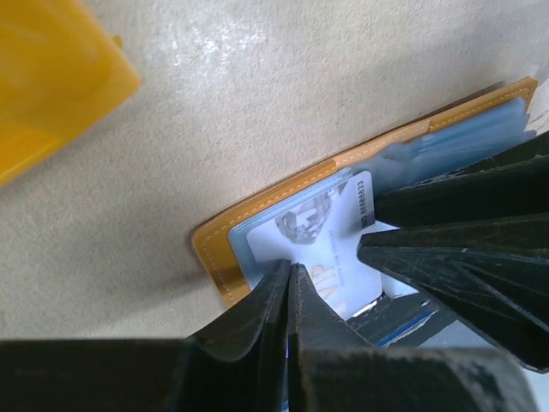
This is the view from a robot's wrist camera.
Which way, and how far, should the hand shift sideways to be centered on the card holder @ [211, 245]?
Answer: 1.0 inches to the left to line up with the card holder @ [211, 245].
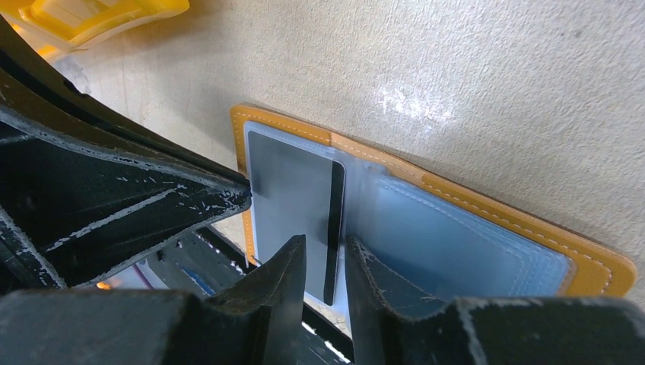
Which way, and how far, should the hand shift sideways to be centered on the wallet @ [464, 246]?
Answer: 1.9 inches to the right to line up with the wallet @ [464, 246].
